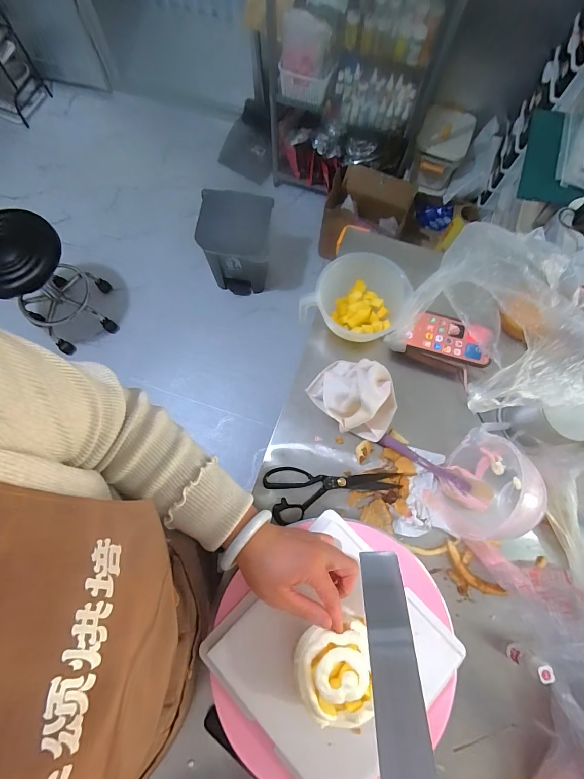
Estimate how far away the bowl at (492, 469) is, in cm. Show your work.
Edges: (453, 451), (532, 530)
True size ≈ 17.1 cm
Size in pixels = sqrt((532 - 453)^2 + (530 - 451)^2) = 112 px
Focal length ≈ 360 px
Distance from the camera = focal length * true size / size in pixels = 360 * 17.1 / 112 = 55.0 cm
